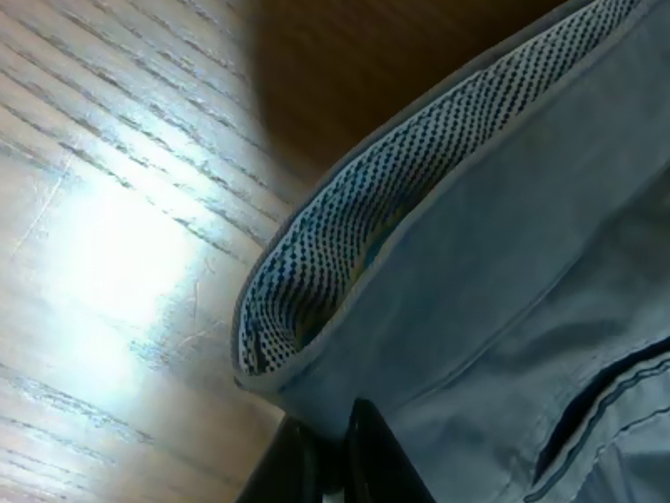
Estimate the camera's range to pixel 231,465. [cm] 19.2 centimetres from the camera.
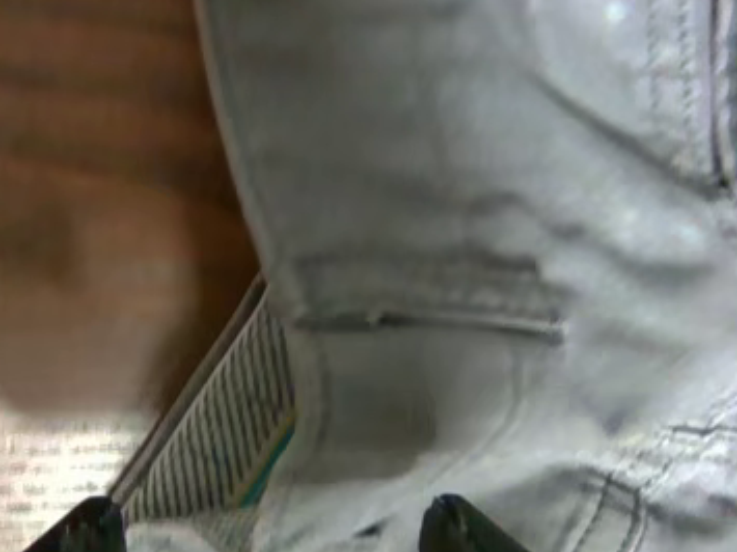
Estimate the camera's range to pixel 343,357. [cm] 12.9 centimetres from the camera.
